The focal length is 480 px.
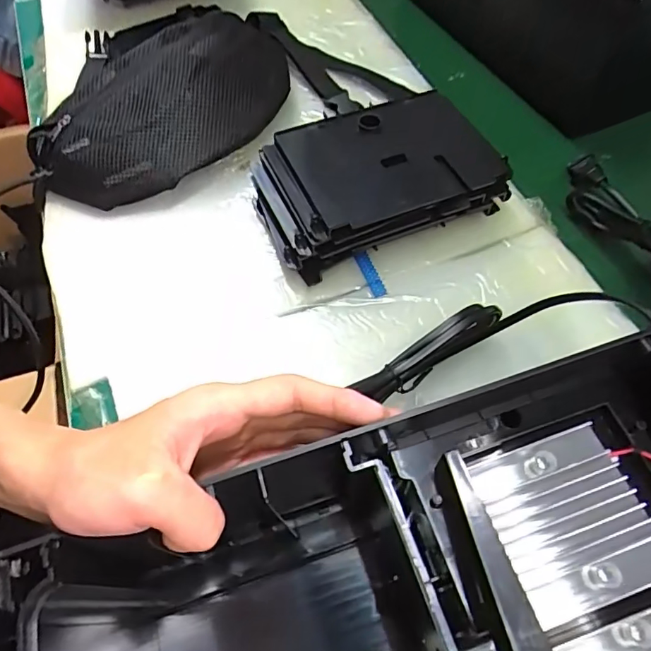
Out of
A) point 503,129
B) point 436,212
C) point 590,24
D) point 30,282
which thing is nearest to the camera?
point 436,212

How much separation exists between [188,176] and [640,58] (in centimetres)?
62.1

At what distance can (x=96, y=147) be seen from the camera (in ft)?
1.48

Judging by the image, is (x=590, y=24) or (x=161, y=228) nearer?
(x=161, y=228)

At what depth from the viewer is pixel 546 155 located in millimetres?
495

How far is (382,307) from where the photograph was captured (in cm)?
39.9

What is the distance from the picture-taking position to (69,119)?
1.466 ft

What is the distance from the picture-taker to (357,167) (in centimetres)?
41.3

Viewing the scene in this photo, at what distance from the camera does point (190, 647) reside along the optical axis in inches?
11.23

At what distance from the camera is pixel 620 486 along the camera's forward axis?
23.9 cm

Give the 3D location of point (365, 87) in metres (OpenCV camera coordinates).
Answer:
(0.044, -0.264, 0.538)

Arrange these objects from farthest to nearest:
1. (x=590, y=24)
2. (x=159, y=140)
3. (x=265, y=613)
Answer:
(x=590, y=24) > (x=159, y=140) > (x=265, y=613)

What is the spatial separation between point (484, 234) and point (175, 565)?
1.158ft

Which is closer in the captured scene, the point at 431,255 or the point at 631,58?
the point at 431,255

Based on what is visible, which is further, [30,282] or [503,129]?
[30,282]

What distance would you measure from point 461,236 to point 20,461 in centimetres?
36.5

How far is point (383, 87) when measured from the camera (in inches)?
22.09

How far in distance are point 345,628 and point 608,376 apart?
0.679 ft

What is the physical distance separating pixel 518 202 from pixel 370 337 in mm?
194

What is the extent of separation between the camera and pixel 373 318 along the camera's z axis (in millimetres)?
394

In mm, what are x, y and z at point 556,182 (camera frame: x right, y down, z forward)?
(222, -137, 465)

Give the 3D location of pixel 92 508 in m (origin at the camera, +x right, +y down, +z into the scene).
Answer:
(-0.088, 0.069, 0.182)
